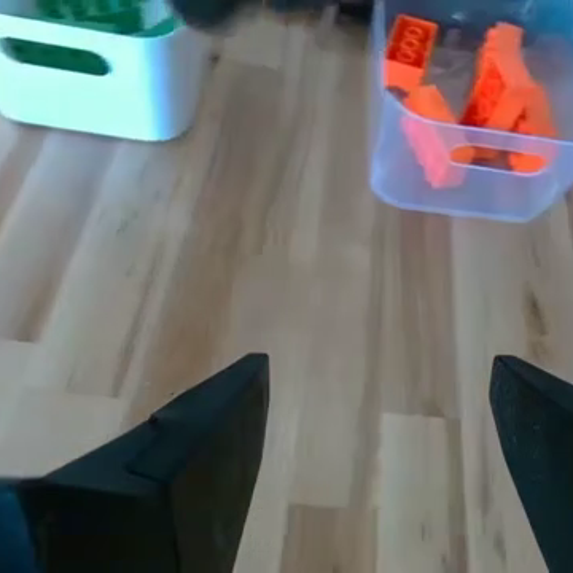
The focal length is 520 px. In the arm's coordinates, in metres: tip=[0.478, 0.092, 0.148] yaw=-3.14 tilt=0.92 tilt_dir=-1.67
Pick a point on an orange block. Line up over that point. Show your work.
Orange block: pixel (414, 32)
Going straight down, the gripper lands at: (320, 510)
Offset right in the image ~ 0.060 m
Offset up in the image ~ 0.336 m
Image right, in the arm's axes = (cos(yaw), sin(yaw)) = (cos(-3.14), sin(-3.14)) = (-1.000, -0.002)
Image up, in the arm's axes = (-sin(yaw), cos(yaw)) = (0.002, -1.000)
Move = offset right * image right + offset up * image up = 0.060 * (-1.000, -0.002) + 0.336 * (0.002, -1.000) = (-0.059, -0.336) m
Goal = tip + move = (0.478, 0.092) + (-0.059, -0.336) = (0.419, -0.244) m
Length of the move = sqrt((-0.059)**2 + (-0.336)**2) = 0.341 m
Lined up already (within 0.02 m)? 0.341 >= 0.02, so no
